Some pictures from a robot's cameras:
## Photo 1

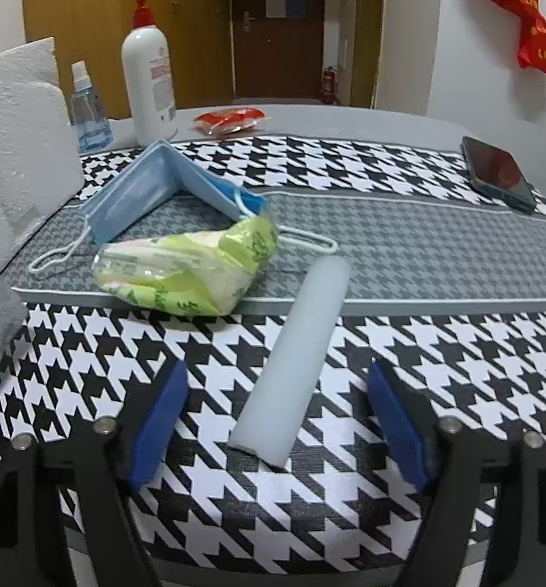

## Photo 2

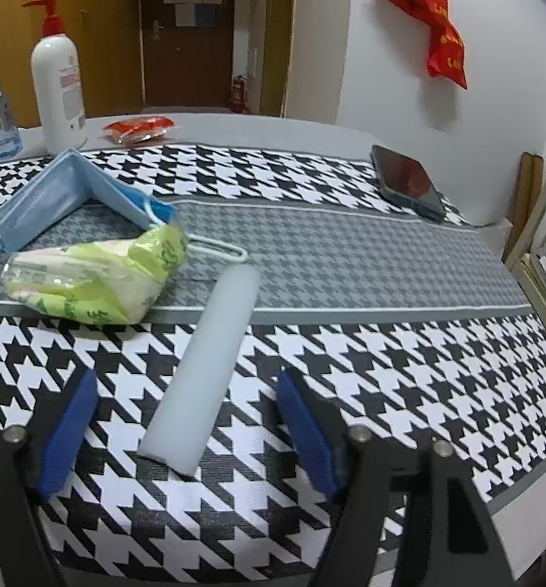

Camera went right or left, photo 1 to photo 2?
right

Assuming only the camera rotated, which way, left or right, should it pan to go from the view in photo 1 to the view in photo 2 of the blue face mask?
right

